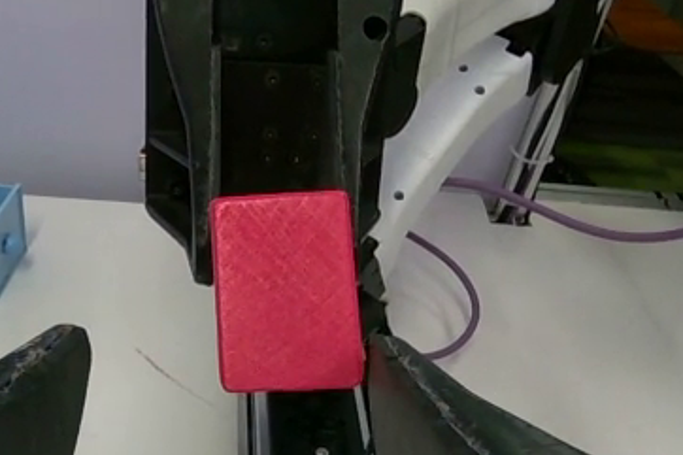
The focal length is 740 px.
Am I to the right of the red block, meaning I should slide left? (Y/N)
N
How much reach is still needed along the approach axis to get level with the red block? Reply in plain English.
Roughly 0.008 m ahead of the tips.
